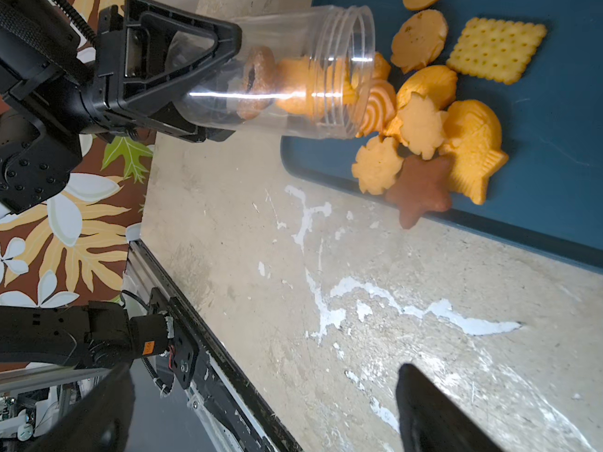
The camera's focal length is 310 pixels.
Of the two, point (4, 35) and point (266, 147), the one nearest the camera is point (4, 35).
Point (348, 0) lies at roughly 300 mm from the camera.
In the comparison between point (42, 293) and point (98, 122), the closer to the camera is point (98, 122).
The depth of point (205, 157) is 491 mm.
